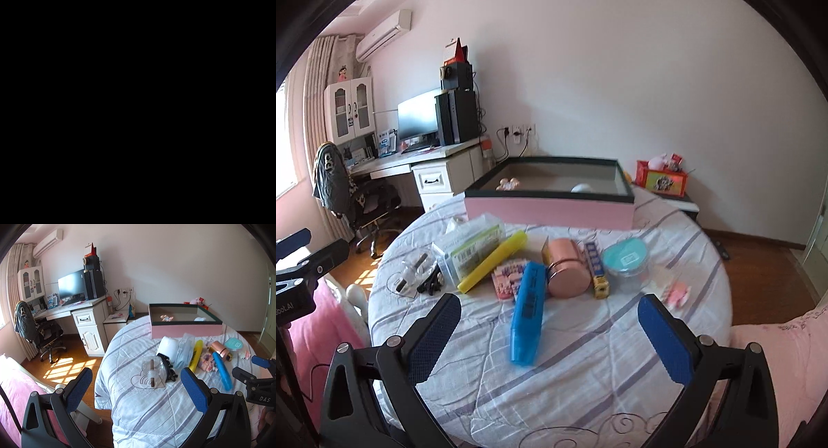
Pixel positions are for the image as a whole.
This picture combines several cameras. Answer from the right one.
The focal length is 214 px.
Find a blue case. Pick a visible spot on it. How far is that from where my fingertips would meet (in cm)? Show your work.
Where the fingertips would meet: at (549, 294), depth ≈ 12.9 cm
Blue case: at (527, 311), depth ≈ 17.5 cm
Ahead = object depth - fingertip depth = 17.5 - 12.9 = 4.6 cm
Right of the fingertips ≈ -1.8 cm
Down from the fingertips ≈ 2.8 cm
Straight-line distance = sqrt(ahead^2 + right^2 + down^2) = sqrt(4.6^2 + (-1.8)^2 + 2.8^2) = 5.7 cm
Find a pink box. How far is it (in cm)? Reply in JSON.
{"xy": [548, 209], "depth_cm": 32.4}
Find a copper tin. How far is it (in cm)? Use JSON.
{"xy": [567, 272], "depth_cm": 20.2}
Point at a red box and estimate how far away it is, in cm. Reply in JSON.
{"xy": [661, 179], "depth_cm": 117.2}
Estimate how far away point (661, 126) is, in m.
1.161
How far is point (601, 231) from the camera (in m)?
0.319
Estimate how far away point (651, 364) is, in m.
0.141
